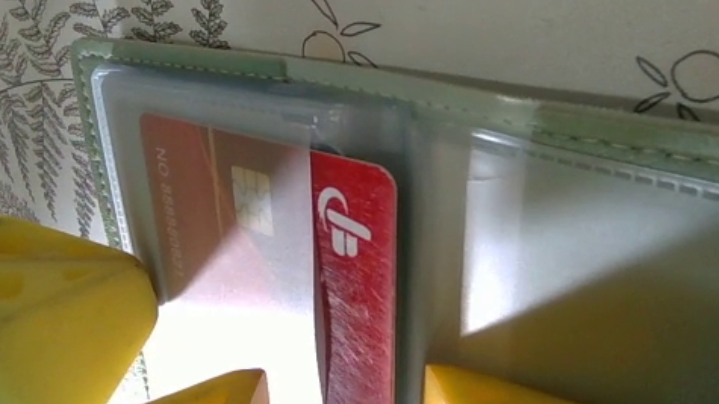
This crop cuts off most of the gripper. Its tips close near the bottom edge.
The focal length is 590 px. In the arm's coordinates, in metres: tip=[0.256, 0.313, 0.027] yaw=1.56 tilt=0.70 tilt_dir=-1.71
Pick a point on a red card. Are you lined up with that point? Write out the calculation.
Red card: at (356, 197)
Going straight down, the gripper lands at: (359, 384)
Offset right in the picture ≈ 0.001 m
Offset up in the picture ≈ 0.033 m
Picture right, in the arm's axes = (cos(yaw), sin(yaw)) = (cos(1.56), sin(1.56)) = (0.011, 1.000)
Picture up, in the arm's axes = (-sin(yaw), cos(yaw)) = (-1.000, 0.011)
Move = offset right · picture right + offset up · picture up = 0.001 · (0.011, 1.000) + 0.033 · (-1.000, 0.011) = (-0.033, 0.001) m
New position = tip + move = (0.256, 0.313) + (-0.033, 0.001) = (0.223, 0.314) m
Length of the move = √((-0.033)² + 0.001²) = 0.033 m
Lined up (within 0.02 m)? 0.033 ≥ 0.02, so no
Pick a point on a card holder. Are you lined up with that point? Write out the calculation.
Card holder: at (618, 262)
Going straight down, the gripper lands at: (359, 384)
Offset right in the picture ≈ 0.034 m
Offset up in the picture ≈ 0.029 m
Picture right, in the arm's axes = (cos(yaw), sin(yaw)) = (cos(1.56), sin(1.56)) = (0.011, 1.000)
Picture up, in the arm's axes = (-sin(yaw), cos(yaw)) = (-1.000, 0.011)
Move = offset right · picture right + offset up · picture up = 0.034 · (0.011, 1.000) + 0.029 · (-1.000, 0.011) = (-0.029, 0.034) m
New position = tip + move = (0.256, 0.313) + (-0.029, 0.034) = (0.227, 0.347) m
Length of the move = √((-0.029)² + 0.034²) = 0.045 m
Lined up (within 0.02 m)? 0.045 ≥ 0.02, so no
